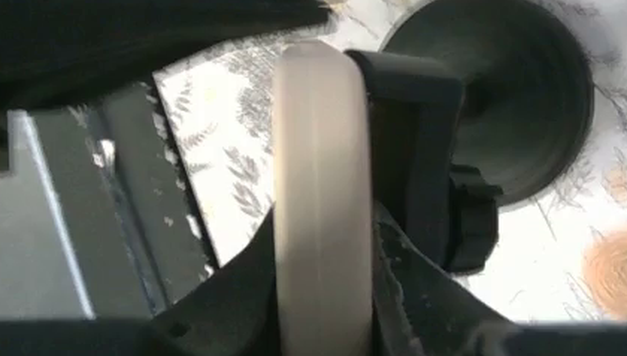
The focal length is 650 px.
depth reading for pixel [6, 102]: 143 millimetres.
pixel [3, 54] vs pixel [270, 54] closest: Pixel [3, 54].
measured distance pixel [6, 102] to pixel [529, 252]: 252 millimetres.
